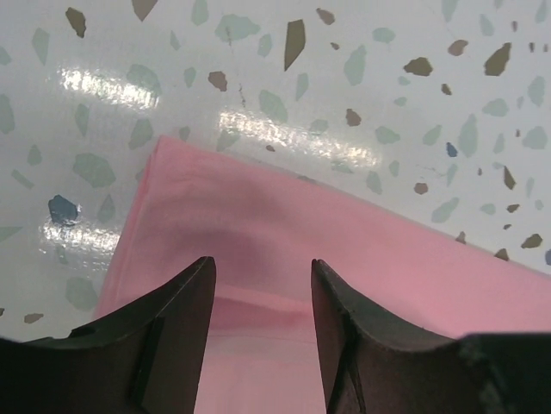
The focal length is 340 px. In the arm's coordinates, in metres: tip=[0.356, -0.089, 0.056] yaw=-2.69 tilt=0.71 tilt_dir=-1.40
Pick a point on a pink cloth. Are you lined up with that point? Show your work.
Pink cloth: pixel (344, 250)
Going straight down, the gripper lands at: (247, 240)
Error right in the picture ≈ 0.062 m
Error up in the picture ≈ -0.010 m
Picture right, in the arm's axes = (cos(yaw), sin(yaw)) = (cos(-2.69), sin(-2.69)) = (-0.900, -0.436)
Picture up, in the arm's axes = (-sin(yaw), cos(yaw)) = (0.436, -0.900)
Move = error right * picture right + error up * picture up = 0.062 * (-0.900, -0.436) + (-0.010) * (0.436, -0.900) = (-0.060, -0.018) m
Target = tip + move = (0.356, -0.089) + (-0.060, -0.018) = (0.296, -0.107) m
Distance to move = sqrt((-0.060)^2 + (-0.018)^2) = 0.063 m
Lined up (within 0.02 m)? 0.063 >= 0.02, so no
